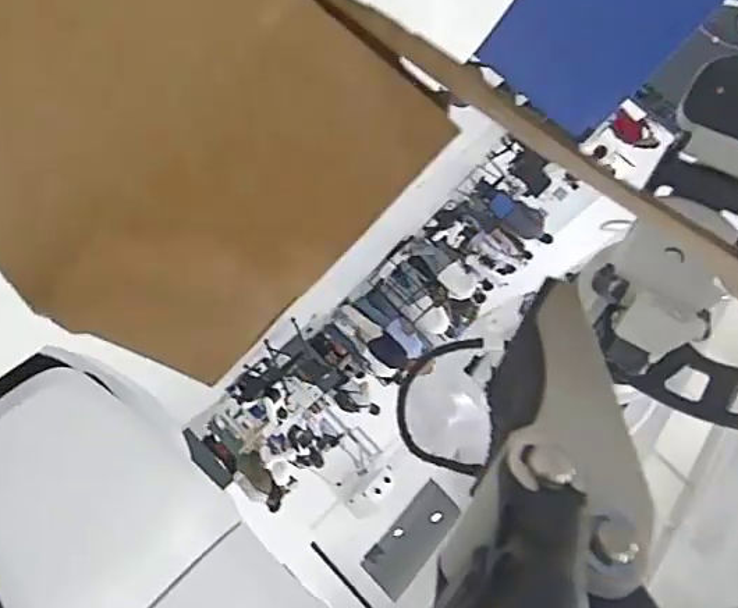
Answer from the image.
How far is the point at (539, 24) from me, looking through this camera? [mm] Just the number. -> 1164
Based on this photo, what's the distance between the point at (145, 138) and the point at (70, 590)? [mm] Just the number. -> 440
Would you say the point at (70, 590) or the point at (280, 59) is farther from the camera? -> point at (70, 590)
